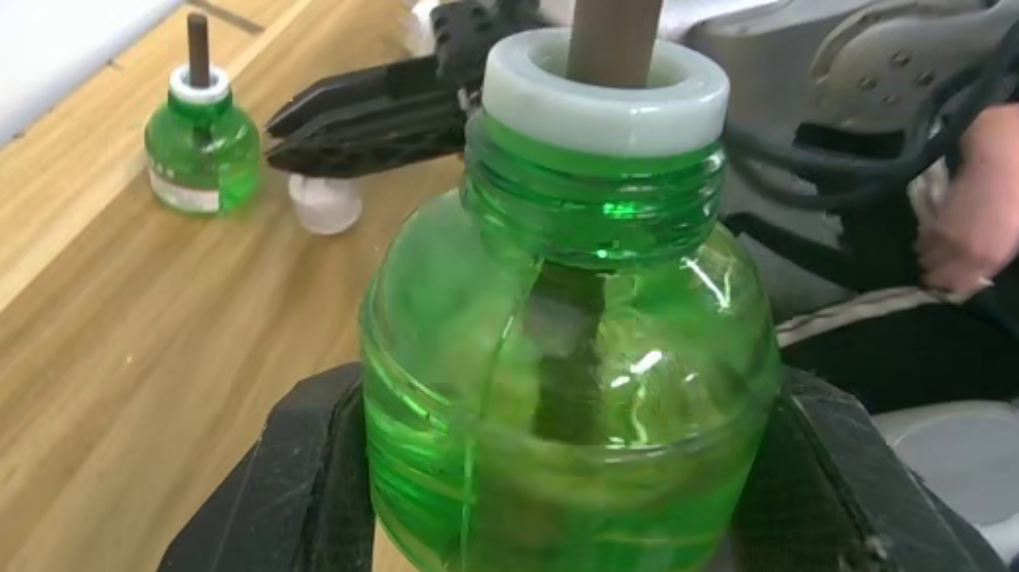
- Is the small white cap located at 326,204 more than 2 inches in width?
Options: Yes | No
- No
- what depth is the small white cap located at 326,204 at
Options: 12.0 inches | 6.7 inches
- 12.0 inches
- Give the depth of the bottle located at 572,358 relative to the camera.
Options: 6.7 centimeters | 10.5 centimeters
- 6.7 centimeters
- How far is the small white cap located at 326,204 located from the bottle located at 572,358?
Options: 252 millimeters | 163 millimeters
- 252 millimeters
